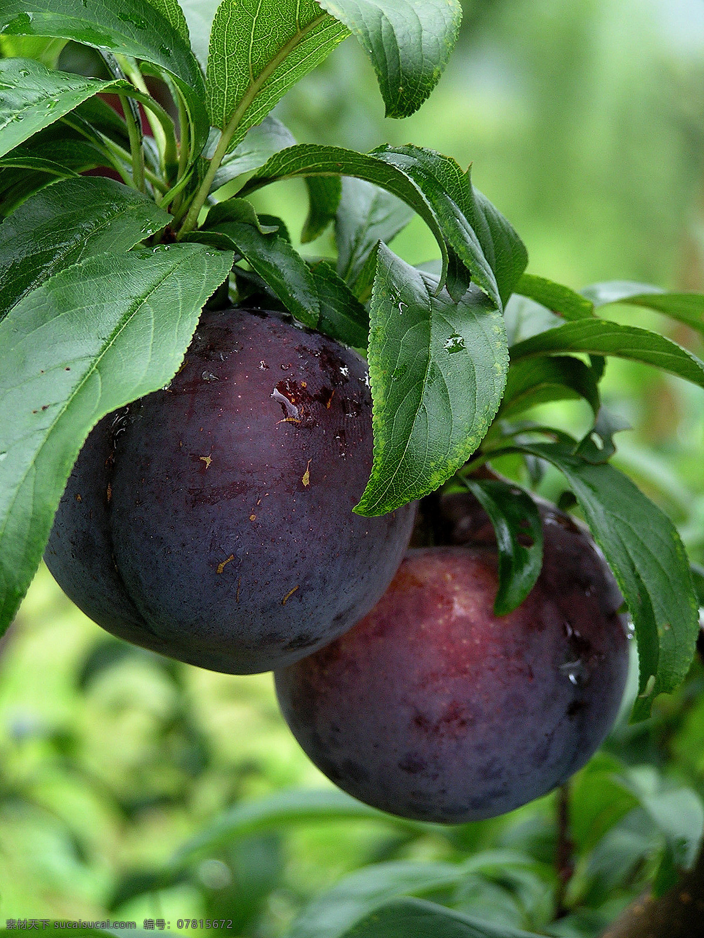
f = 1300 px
Prompt: What's the camera's distance to the twig at [563, 851]? In meters, please.
Response: ~0.367 meters

Prompt: what depth is the green leaf at [427, 200] at
In meters, please.
Response: ~0.202 meters

Prompt: I'd like to know which is nearer the camera: the surface at [425, 674] or the plum fruit at [231, 503].
Response: the plum fruit at [231, 503]

